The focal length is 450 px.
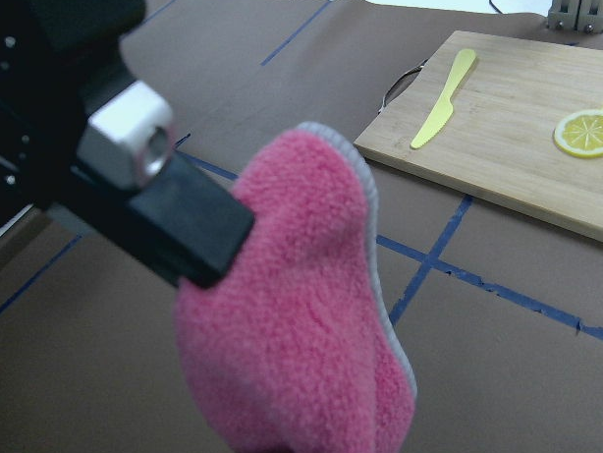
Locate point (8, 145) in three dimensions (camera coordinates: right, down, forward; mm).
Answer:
(-77, -21, 119)

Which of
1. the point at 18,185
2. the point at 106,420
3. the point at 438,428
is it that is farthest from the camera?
the point at 106,420

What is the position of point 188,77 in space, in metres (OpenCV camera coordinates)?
(-0.191, -0.251, 0.759)

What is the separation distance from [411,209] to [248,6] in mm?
609

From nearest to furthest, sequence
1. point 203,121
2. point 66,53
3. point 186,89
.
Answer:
point 66,53 → point 203,121 → point 186,89

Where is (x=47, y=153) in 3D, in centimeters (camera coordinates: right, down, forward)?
(-6.4, -1.8, 11.4)

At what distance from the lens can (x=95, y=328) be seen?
480mm

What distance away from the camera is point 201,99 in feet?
2.31

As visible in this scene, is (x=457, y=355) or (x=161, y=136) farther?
(x=457, y=355)

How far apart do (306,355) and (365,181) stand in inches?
2.13

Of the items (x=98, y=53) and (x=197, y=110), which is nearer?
(x=98, y=53)

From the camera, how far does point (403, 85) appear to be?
58.7cm

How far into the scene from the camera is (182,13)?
93.3cm

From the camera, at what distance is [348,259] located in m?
0.14

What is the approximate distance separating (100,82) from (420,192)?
406mm

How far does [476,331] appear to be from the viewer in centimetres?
36.9

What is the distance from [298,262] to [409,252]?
0.32 m

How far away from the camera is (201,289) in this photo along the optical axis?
0.402 feet

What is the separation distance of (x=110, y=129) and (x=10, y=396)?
473 mm

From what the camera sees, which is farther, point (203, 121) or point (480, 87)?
point (203, 121)

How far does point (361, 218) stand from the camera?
138mm

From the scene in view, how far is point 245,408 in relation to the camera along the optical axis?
0.431 feet

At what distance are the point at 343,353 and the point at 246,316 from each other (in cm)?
3.3
